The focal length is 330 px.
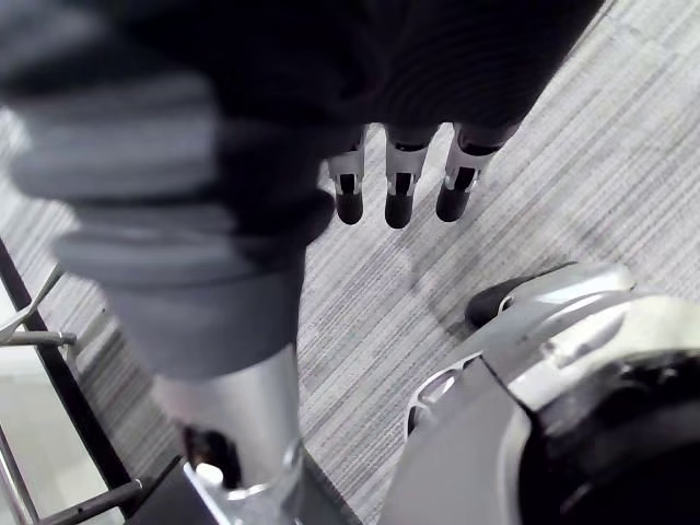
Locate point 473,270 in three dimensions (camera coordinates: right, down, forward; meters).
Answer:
(0.219, -0.008, 0.550)

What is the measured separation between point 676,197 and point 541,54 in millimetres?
601

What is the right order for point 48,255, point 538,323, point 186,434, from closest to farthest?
point 186,434, point 538,323, point 48,255

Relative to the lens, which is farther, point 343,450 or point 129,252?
point 343,450

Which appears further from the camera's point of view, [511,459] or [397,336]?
[397,336]

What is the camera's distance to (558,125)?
53.5 centimetres

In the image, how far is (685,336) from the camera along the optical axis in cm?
9.8

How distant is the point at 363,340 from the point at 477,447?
48.5 centimetres

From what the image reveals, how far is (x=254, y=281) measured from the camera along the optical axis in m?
0.07

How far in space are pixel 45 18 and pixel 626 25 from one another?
778 millimetres

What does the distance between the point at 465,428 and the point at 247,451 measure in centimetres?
7.1

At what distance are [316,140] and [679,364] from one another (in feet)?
0.39

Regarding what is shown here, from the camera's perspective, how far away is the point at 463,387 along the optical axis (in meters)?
0.12

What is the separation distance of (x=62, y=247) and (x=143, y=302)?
2.0cm

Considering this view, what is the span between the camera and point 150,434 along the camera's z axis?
691 mm

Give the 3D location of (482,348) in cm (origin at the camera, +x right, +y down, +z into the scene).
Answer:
(6.7, 3.4, 15.6)

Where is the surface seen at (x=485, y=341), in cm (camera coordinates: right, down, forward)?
(7.2, 3.3, 16.5)

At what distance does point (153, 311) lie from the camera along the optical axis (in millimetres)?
72

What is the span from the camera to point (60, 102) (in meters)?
0.05

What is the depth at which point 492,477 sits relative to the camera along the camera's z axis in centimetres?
10.1

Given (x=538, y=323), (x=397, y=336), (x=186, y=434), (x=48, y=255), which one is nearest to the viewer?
(x=186, y=434)

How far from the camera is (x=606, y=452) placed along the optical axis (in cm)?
9.4

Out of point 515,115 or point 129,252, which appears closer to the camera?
point 129,252
